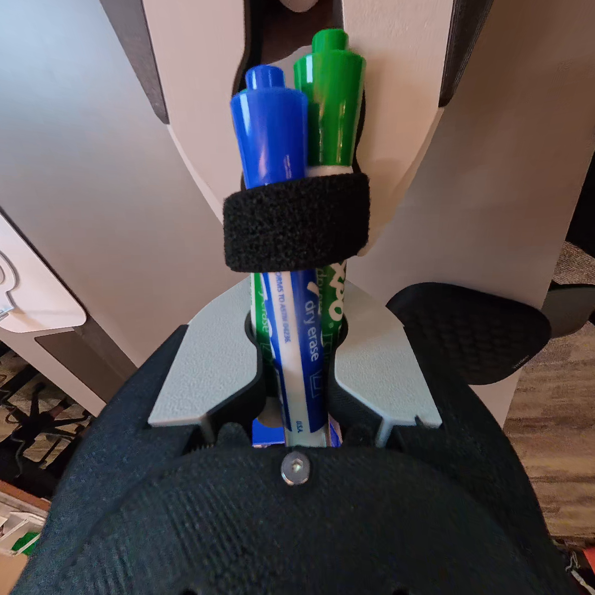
[request] What's the range from the camera to the black fuzzy hook-and-loop strap at (296, 225)?
[reply] 2.4 inches
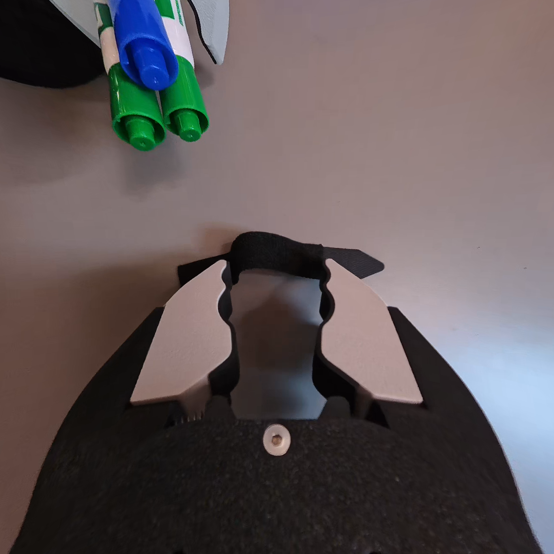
[request] What's the range from the camera to the black hook-and-loop strap at (277, 254)?
[reply] 5.6 inches
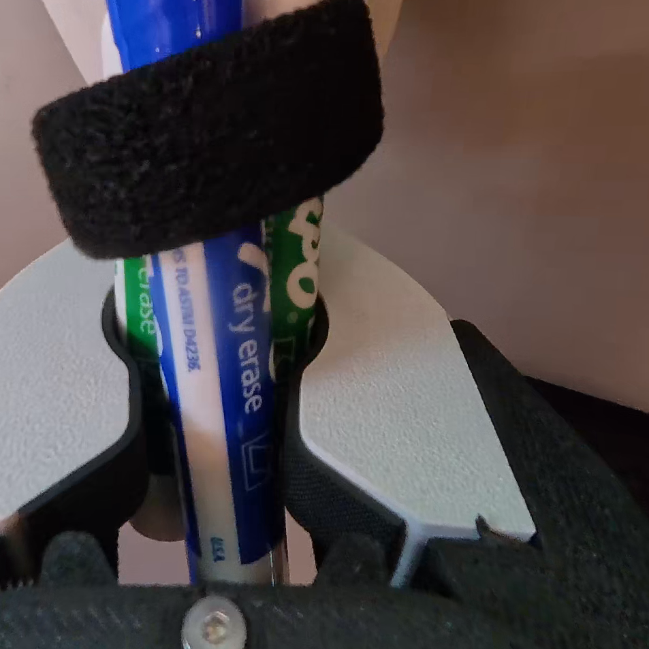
[request] What's the range from the camera to the spot at pixel (336, 530)?
[reply] 3.0 inches
